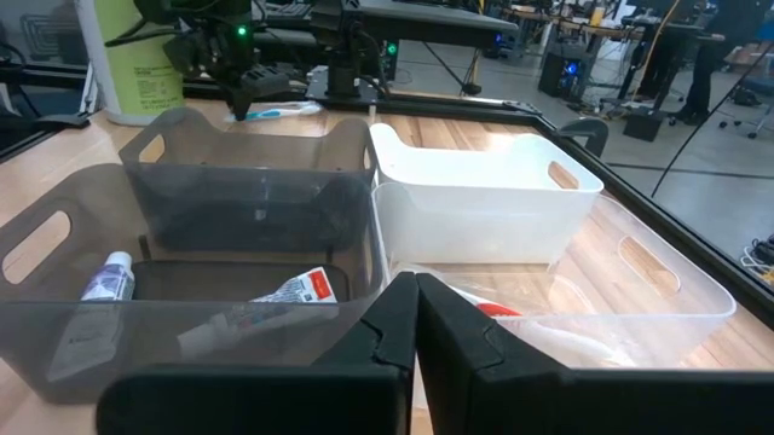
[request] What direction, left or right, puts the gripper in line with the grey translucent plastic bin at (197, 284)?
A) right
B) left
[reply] B) left
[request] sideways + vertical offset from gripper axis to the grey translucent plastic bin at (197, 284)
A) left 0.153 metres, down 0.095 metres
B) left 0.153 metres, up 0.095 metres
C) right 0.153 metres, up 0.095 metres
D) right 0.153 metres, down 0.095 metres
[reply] A) left 0.153 metres, down 0.095 metres
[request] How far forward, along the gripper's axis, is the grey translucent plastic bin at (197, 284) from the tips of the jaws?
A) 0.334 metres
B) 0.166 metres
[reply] B) 0.166 metres
